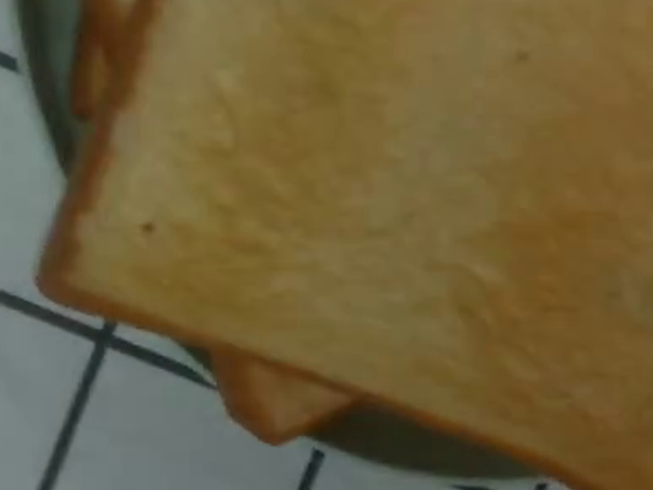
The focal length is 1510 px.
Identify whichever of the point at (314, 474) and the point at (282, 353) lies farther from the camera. point at (314, 474)
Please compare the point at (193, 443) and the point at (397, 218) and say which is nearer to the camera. point at (397, 218)
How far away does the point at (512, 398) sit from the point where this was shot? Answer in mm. 232
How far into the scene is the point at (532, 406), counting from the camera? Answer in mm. 233
